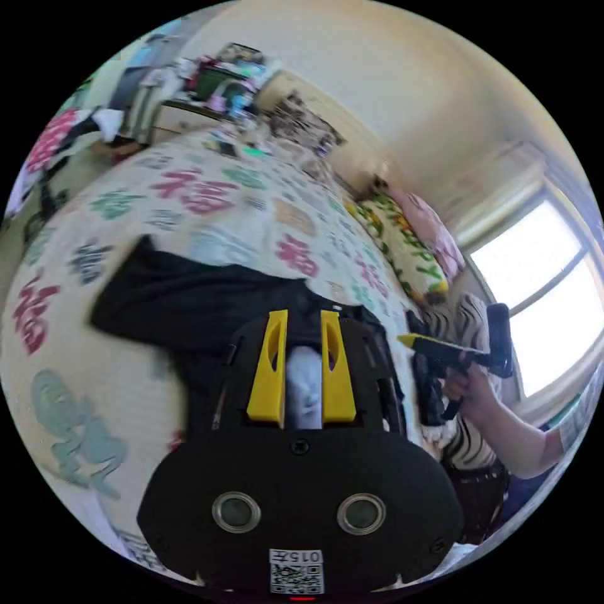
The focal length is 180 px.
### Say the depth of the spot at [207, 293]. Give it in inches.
Roughly 9.6 in

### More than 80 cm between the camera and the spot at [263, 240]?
No

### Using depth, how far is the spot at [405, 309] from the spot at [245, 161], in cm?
Roughly 103.8 cm

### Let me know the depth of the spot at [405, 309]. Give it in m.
Roughly 0.859 m

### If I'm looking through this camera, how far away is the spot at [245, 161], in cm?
Roughly 56.0 cm

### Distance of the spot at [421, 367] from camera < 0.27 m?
No

